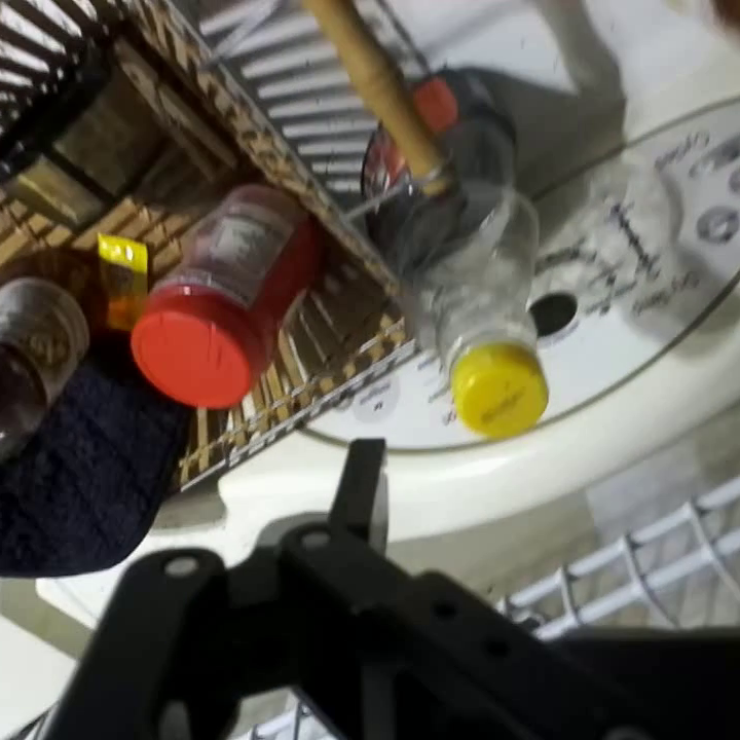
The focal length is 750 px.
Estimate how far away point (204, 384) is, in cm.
39.2
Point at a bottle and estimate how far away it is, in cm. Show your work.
Pixel: (220, 304)
Edge pixels: (181, 262), (278, 330)
Size in the image = √((278 - 181)² + (330 - 262)²) = 118 px
Real size ≈ 6.0 cm
Depth = focal length × real size / size in the image = 750 × 6.0 / 118 = 38.1 cm
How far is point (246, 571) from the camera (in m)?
0.116
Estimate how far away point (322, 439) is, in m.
0.480
